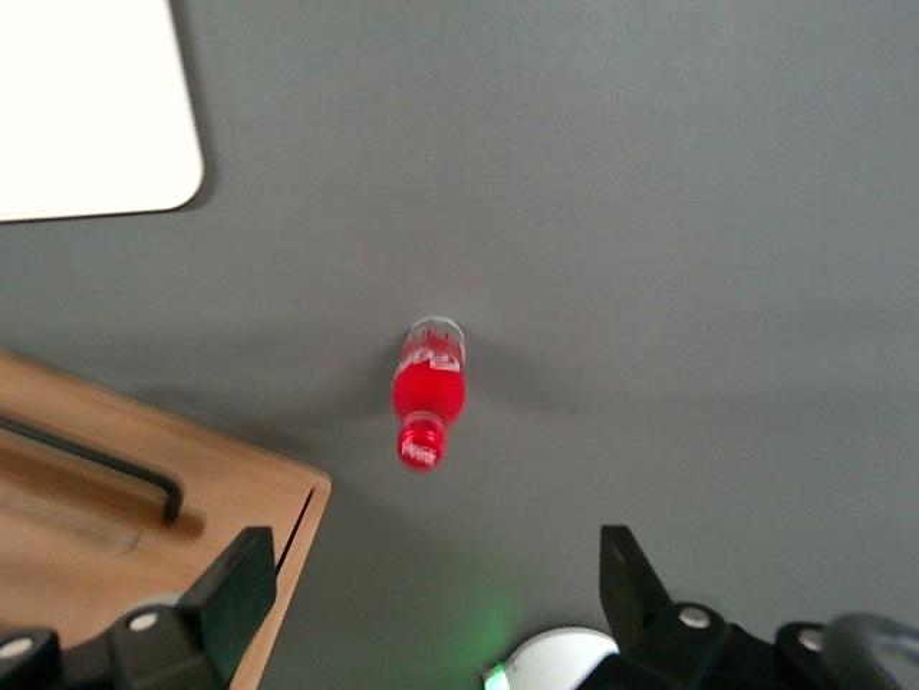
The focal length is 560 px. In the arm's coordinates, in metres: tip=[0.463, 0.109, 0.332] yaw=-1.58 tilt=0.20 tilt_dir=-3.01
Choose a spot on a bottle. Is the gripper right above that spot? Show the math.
Bottle: pixel (428, 384)
Where the gripper would land: (443, 282)
Offset right in the picture: about -0.011 m
Offset up in the picture: about -0.044 m
Picture right, in the arm's axes = (cos(yaw), sin(yaw)) = (cos(-1.58), sin(-1.58)) = (-0.009, -1.000)
Picture up, in the arm's axes = (-sin(yaw), cos(yaw)) = (1.000, -0.009)
Move = offset right * picture right + offset up * picture up = -0.011 * (-0.009, -1.000) + (-0.044) * (1.000, -0.009) = (-0.044, 0.011) m
New position = tip + move = (0.463, 0.109) + (-0.044, 0.011) = (0.419, 0.120) m
Length of the move = sqrt((-0.044)^2 + 0.011^2) = 0.045 m
Lined up (within 0.02 m)? 0.045 >= 0.02, so no
